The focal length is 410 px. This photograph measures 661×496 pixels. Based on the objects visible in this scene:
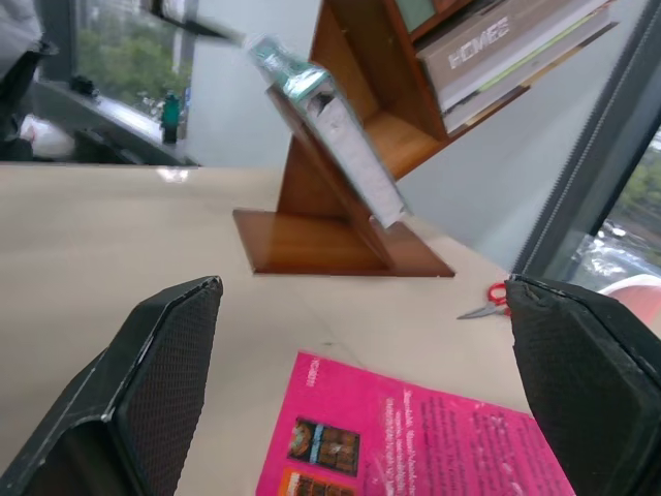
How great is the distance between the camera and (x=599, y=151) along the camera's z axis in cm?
73.5

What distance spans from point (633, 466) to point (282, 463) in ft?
0.776

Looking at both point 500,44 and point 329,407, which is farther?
point 500,44

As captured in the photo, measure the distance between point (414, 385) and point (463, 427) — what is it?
0.049 meters

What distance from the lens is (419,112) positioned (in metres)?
0.462

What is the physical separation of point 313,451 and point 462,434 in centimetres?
11.6

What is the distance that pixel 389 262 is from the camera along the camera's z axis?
0.518 metres

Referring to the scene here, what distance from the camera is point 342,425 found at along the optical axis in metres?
0.293

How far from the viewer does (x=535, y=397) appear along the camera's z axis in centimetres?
8.6

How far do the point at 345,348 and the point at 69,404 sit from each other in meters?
0.328

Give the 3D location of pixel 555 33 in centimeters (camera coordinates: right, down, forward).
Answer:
(24.9, -23.3, 44.0)

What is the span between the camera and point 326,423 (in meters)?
0.292

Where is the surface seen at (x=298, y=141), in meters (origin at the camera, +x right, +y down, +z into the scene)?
(-0.035, -0.137, 0.528)

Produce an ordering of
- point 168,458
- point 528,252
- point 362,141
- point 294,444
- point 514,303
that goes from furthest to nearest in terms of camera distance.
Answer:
point 528,252 > point 362,141 > point 294,444 > point 514,303 > point 168,458

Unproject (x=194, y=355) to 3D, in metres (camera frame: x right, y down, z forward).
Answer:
(-0.027, 0.023, 0.085)

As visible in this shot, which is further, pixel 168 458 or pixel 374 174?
pixel 374 174

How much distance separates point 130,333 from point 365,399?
10.89 inches

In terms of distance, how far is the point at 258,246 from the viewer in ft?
1.613

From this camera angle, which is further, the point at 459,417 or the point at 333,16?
the point at 333,16

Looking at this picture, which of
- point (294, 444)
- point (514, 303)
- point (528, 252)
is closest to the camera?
point (514, 303)

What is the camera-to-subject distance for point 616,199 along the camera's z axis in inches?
31.35

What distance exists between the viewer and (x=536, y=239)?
0.795 meters

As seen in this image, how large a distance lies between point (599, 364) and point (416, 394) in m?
0.290
